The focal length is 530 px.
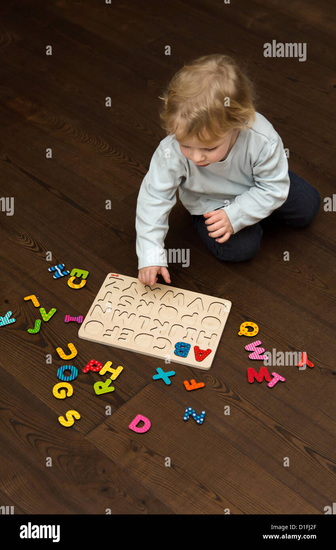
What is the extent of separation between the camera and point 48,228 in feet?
4.33

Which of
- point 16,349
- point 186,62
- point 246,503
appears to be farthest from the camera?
point 186,62

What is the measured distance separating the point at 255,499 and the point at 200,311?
1.27 ft

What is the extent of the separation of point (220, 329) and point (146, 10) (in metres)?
1.43

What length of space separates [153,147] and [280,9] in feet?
3.00

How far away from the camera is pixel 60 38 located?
73.5 inches

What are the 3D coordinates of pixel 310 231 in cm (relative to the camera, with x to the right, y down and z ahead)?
(35, -11, 130)

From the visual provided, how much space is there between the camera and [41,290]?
1190mm

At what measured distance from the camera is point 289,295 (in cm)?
118

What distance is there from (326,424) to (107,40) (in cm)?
149

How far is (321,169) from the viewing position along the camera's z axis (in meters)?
1.43

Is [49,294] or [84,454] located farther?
[49,294]

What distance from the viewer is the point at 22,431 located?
983mm

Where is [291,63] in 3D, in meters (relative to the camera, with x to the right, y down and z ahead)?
(0.41, -0.70, 1.77)

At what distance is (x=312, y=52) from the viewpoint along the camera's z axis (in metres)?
1.81

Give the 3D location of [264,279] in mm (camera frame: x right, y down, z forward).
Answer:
(217, 11, 1206)

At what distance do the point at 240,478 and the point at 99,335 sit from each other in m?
0.39

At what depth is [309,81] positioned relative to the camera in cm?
170

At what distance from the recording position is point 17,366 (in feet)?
3.51

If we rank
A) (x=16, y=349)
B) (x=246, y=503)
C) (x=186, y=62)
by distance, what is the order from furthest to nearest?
(x=186, y=62)
(x=16, y=349)
(x=246, y=503)

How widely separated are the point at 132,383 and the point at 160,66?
45.6 inches

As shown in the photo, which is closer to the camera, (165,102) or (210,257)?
(165,102)

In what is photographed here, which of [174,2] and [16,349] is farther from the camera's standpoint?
[174,2]
